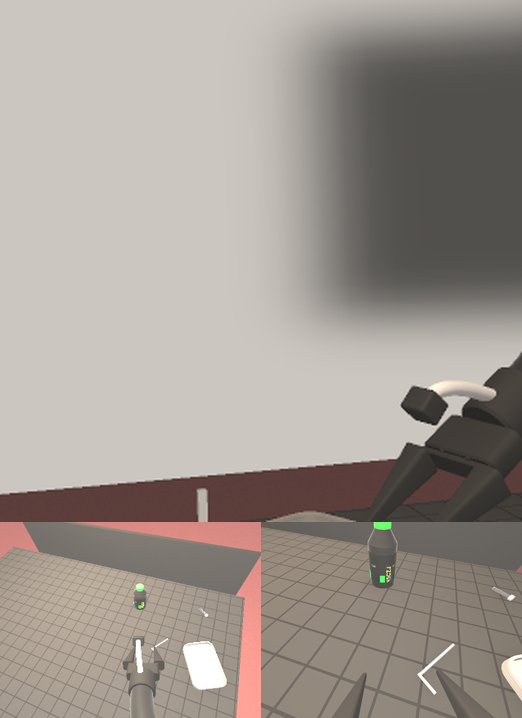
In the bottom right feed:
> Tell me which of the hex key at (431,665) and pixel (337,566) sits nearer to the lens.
The closer one is the hex key at (431,665).
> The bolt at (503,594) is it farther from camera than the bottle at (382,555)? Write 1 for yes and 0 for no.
1
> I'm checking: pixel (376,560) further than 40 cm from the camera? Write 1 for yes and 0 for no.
0
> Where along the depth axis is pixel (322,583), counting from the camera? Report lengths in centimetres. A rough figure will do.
28 cm from the camera.
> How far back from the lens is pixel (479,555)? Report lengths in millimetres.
Maybe 497 mm.
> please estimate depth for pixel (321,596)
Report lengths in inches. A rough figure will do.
I'd say 10 in.
